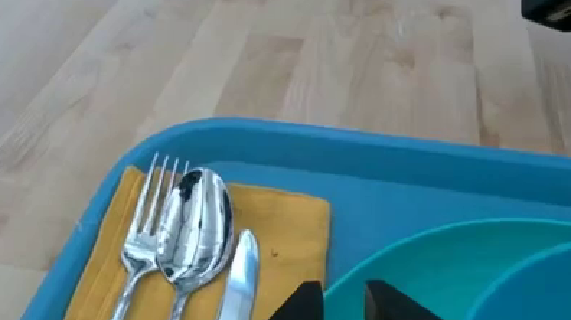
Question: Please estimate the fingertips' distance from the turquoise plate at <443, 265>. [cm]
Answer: 14.6 centimetres

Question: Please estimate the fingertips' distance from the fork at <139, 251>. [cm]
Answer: 16.4 centimetres

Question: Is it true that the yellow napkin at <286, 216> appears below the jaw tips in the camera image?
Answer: no

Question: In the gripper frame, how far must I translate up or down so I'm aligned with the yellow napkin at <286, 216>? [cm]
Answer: 3.5 centimetres down

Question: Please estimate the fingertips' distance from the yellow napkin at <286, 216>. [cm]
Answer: 15.3 centimetres

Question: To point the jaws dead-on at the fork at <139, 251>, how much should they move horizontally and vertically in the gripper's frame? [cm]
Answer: 9.3 centimetres left; 4.7 centimetres down

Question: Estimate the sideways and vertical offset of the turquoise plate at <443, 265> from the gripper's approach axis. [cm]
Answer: 6.6 centimetres right; 5.1 centimetres down

